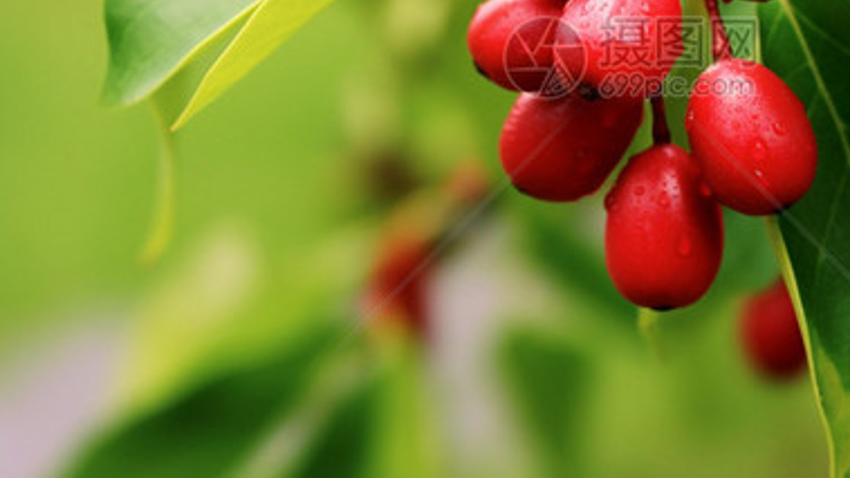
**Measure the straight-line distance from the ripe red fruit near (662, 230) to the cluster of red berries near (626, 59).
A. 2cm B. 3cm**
A

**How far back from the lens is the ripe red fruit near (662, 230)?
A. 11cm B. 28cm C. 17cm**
C

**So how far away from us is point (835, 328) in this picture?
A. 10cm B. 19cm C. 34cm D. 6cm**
B

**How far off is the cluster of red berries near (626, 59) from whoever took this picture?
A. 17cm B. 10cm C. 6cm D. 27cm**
A

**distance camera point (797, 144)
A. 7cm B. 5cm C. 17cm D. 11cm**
C

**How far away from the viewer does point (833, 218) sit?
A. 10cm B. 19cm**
B

